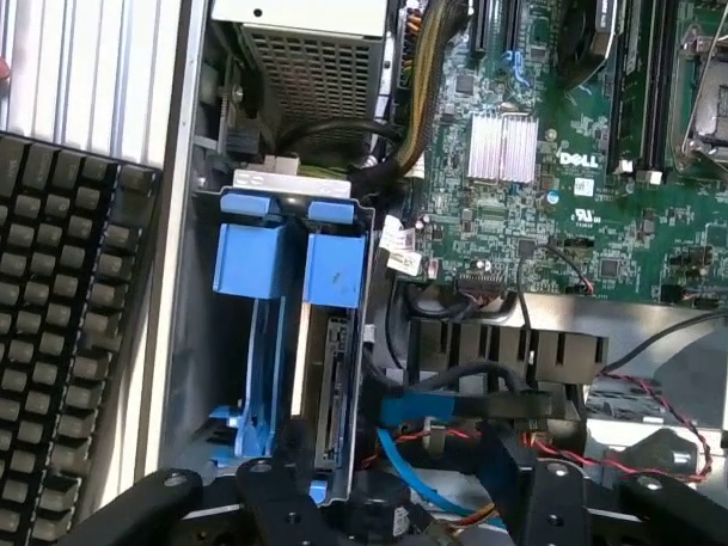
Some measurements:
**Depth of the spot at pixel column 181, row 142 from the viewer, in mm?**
roughly 165 millimeters

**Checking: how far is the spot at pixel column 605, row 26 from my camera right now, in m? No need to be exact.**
roughly 0.25 meters

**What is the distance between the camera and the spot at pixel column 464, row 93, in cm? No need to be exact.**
roughly 32 centimeters

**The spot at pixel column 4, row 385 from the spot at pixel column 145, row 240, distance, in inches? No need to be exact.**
roughly 5 inches

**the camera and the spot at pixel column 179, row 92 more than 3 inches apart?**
yep

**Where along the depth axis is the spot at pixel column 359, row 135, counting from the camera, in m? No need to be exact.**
roughly 0.29 meters

